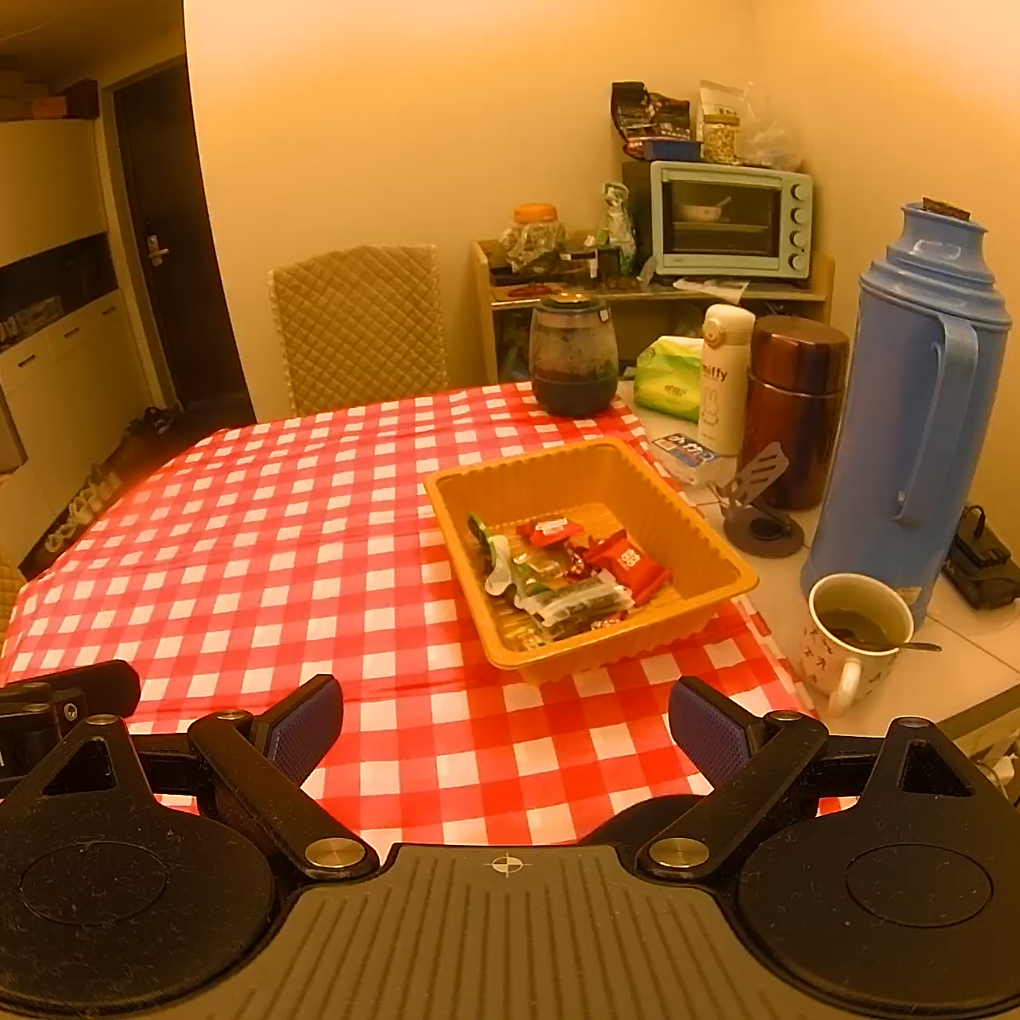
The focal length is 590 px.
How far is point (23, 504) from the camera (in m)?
1.837
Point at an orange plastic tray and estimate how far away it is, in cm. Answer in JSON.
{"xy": [731, 567], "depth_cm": 43.8}
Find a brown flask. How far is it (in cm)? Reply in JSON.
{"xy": [794, 409], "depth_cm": 53.8}
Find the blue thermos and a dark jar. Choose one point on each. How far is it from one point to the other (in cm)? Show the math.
Blue thermos: at (908, 409), depth: about 32.7 cm
Dark jar: at (573, 355), depth: about 75.6 cm
Difference in the image plane: about 24.4 cm
Depth difference = 75.6 - 32.7 = 42.9 cm
Total distance = sqrt(difference in the image plane^2 + depth difference^2) = sqrt(24.4^2 + 42.9^2) = 49.4 cm
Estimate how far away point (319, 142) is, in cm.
126.6
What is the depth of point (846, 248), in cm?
113.2
